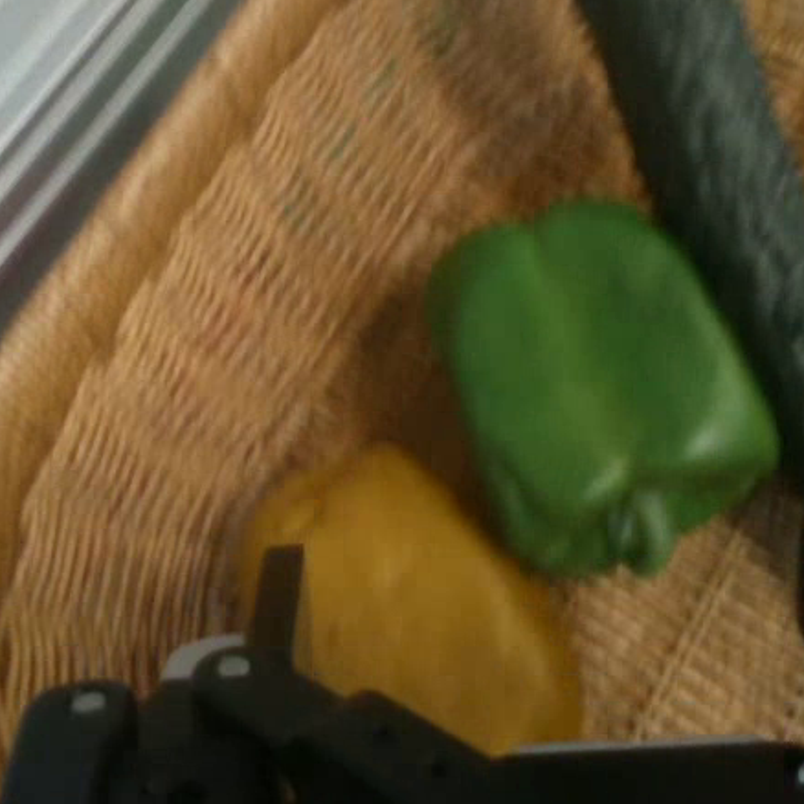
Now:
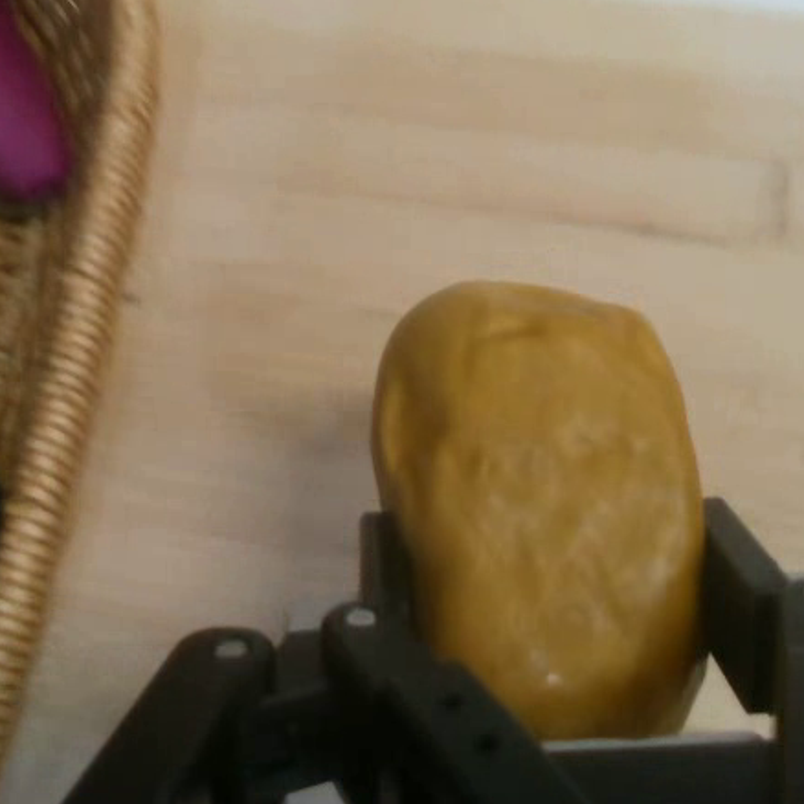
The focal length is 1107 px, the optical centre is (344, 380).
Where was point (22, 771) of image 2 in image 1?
out of view
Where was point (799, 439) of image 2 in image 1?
out of view
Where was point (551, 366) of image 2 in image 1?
out of view
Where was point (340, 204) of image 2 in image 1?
out of view
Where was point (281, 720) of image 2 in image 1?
moved
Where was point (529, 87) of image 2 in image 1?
out of view
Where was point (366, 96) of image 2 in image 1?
out of view
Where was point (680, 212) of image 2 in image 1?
out of view
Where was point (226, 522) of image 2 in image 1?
out of view
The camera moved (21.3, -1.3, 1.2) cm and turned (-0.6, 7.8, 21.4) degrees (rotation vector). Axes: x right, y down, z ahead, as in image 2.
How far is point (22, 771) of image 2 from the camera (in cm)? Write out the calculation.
Same point in image 1: out of view, so can't triangulate
Depth ≈ 25.4 cm
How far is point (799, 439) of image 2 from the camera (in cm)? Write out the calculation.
Same point in image 1: out of view, so can't triangulate
Depth ≈ 26.2 cm
